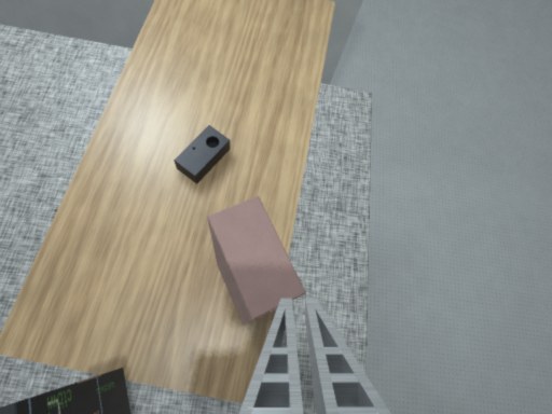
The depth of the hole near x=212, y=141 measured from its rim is 0.7 inches.
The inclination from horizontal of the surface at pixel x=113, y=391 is 90°.
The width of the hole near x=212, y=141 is 0.7 inches.
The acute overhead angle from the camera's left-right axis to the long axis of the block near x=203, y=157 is 54°.
